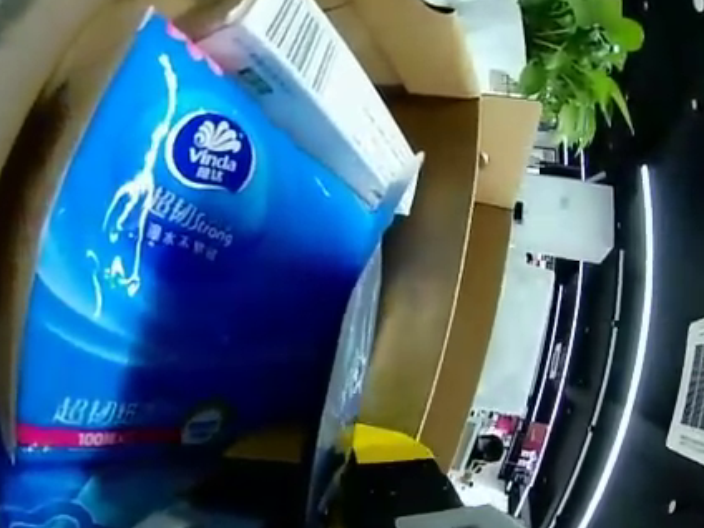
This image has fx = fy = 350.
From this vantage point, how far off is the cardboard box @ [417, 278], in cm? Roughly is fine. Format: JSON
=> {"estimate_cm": 16}
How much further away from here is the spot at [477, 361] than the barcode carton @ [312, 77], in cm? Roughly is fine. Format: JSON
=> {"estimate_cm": 20}
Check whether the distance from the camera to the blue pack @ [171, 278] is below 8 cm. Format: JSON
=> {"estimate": true}
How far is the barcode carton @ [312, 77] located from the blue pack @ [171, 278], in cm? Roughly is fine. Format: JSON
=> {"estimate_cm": 7}
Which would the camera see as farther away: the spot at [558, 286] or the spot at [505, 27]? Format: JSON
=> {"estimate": "spot at [558, 286]"}
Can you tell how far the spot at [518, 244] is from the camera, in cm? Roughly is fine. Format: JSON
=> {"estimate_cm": 480}
